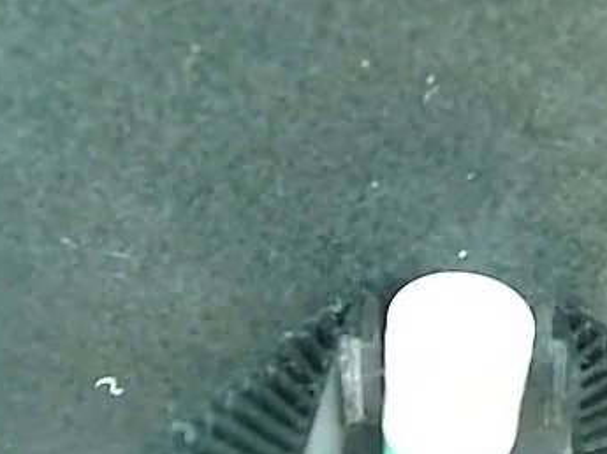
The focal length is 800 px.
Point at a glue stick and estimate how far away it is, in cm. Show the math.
Pixel: (458, 344)
Edge pixels: (384, 449), (508, 453)
Size in pixels = √((508 − 384)² + (453 − 449)²) = 124 px
Actual size ≈ 1.9 cm
Distance from the camera = focal length × actual size / size in pixels = 800 × 1.9 / 124 = 12.3 cm
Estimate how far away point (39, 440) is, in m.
0.157
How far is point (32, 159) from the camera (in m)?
0.126
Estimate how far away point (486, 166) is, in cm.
12.2
